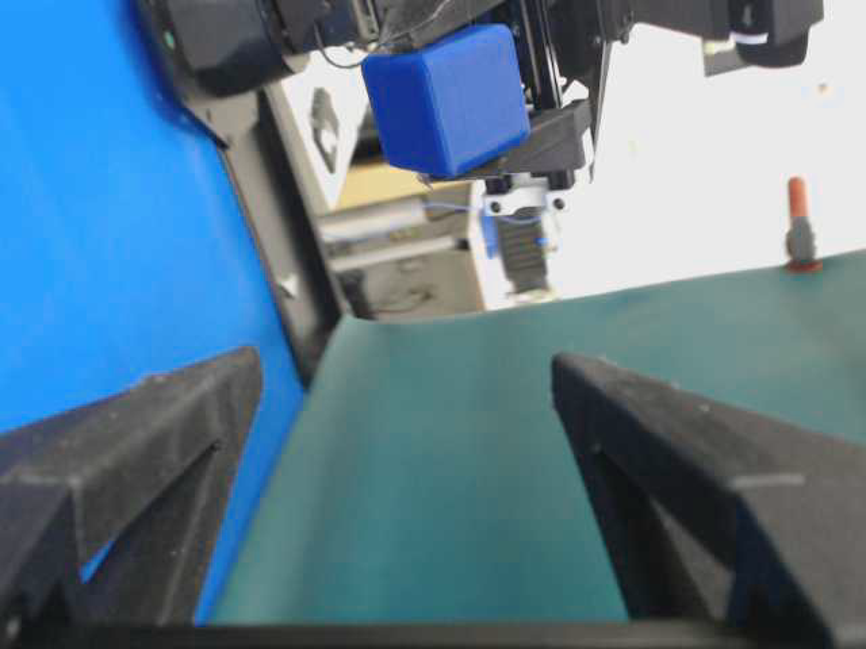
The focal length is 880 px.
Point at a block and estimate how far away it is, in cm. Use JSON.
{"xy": [447, 99], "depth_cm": 28.2}
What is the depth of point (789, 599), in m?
0.078
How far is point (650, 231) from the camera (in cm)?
306.3
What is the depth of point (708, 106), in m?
2.894
